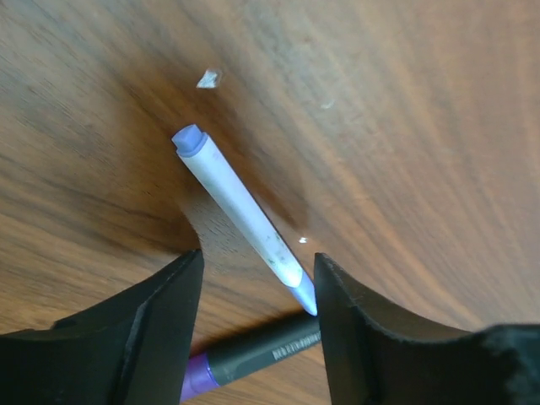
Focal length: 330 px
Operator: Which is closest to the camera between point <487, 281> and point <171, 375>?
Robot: Point <171, 375>
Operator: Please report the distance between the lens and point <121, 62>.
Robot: 10.4 cm
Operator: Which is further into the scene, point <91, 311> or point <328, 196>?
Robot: Point <328, 196>
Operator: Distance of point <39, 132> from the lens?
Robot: 10.9 cm
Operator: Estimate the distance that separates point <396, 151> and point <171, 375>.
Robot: 12.7 cm
